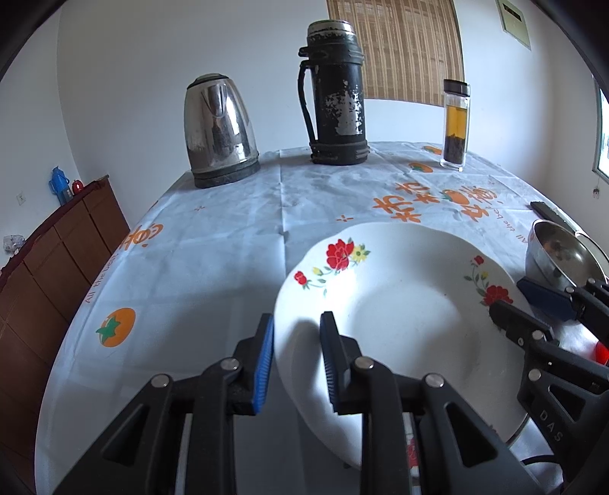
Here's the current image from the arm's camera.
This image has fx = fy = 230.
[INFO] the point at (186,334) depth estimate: 0.175 m
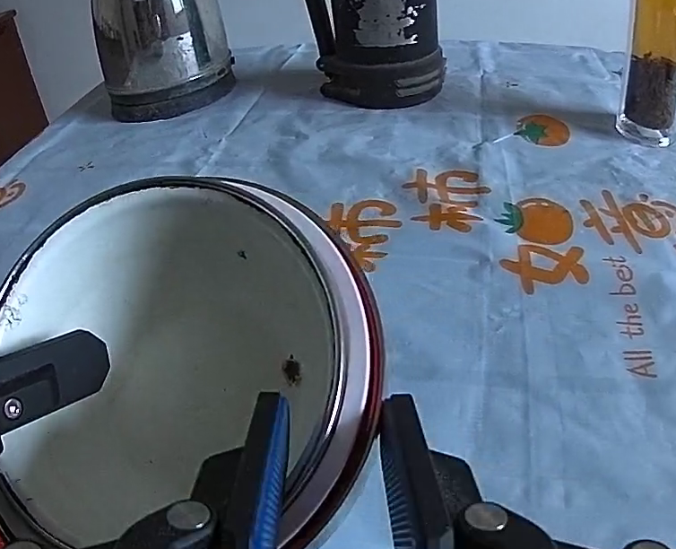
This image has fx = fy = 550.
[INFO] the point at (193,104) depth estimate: 0.592 m
